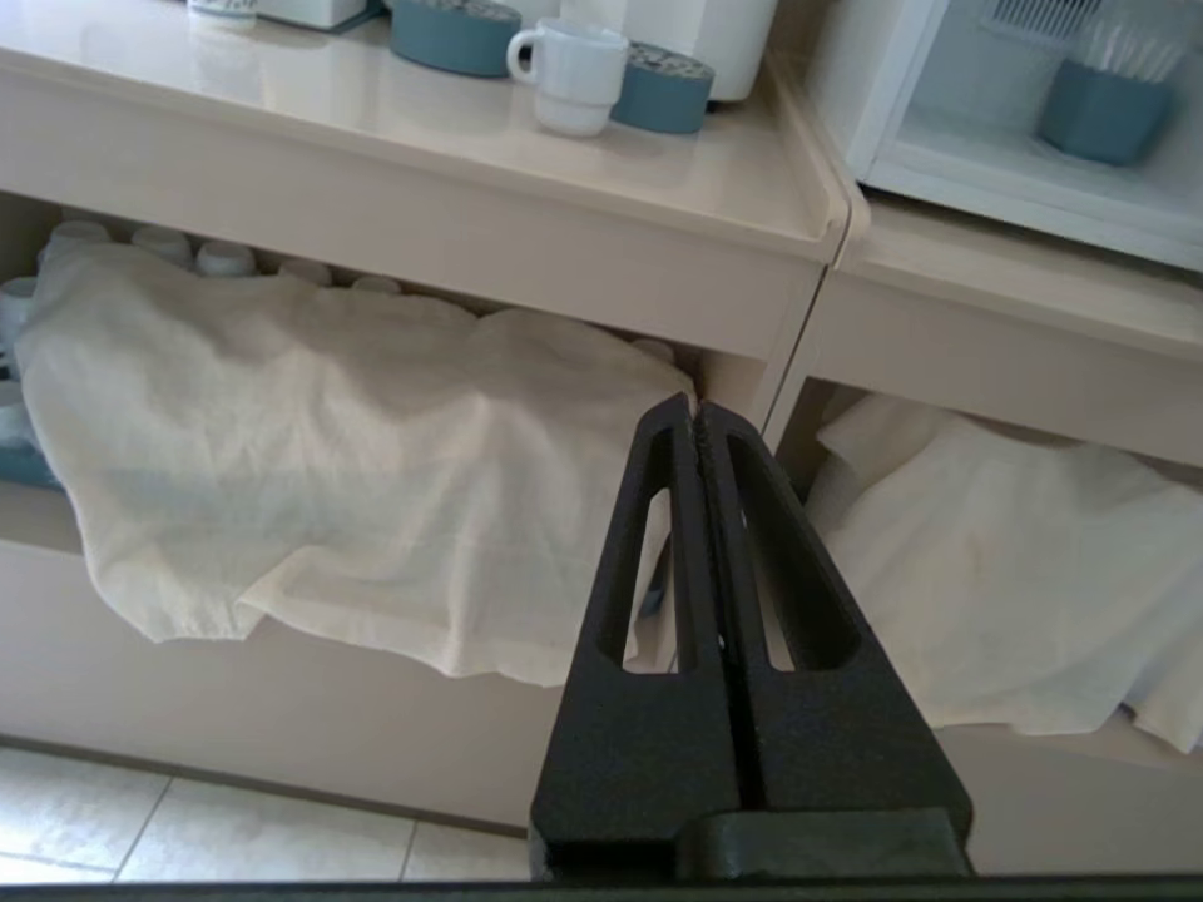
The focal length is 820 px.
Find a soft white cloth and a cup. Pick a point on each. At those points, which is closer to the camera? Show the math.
Soft white cloth: pixel (336, 452), depth ≈ 83.2 cm
Cup: pixel (580, 51), depth ≈ 61.5 cm
Depths: 61.5 < 83.2
Closer to the camera: cup
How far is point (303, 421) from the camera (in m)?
0.823
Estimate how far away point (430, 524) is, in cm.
83.9
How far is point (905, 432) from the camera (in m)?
0.832
